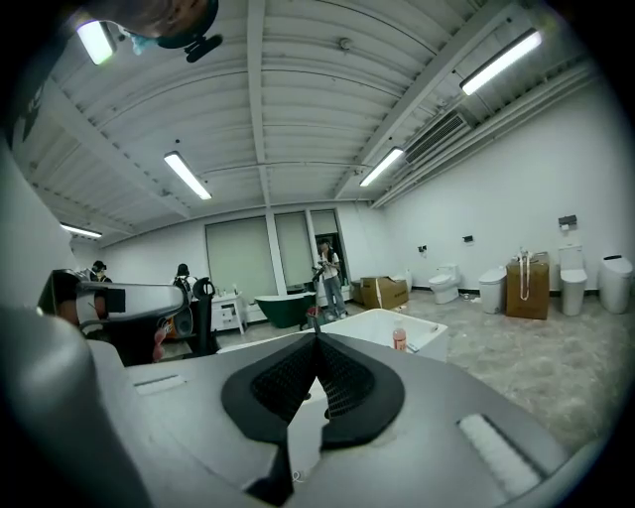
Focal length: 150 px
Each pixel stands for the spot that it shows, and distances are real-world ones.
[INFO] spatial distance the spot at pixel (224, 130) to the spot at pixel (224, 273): 9.1 feet.
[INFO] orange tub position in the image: No orange tub visible.
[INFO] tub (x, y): (382, 328)
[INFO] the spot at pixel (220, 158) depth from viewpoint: 5.4 feet.
